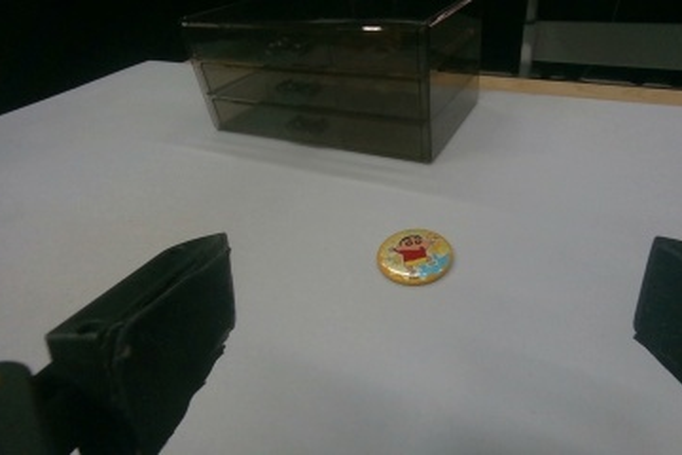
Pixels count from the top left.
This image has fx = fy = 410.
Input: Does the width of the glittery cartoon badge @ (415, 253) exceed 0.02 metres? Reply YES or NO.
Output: YES.
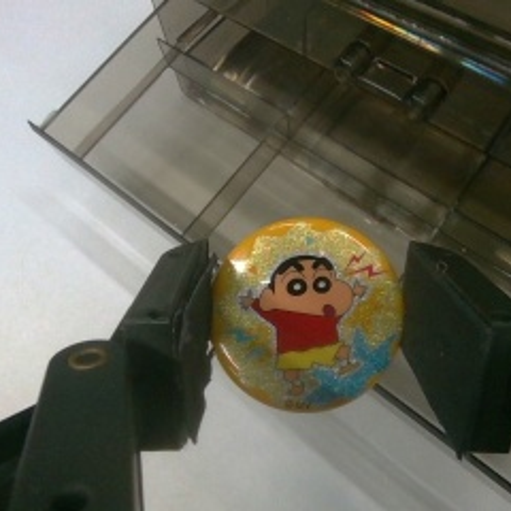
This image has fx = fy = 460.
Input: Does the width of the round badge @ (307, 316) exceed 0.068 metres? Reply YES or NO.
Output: NO.
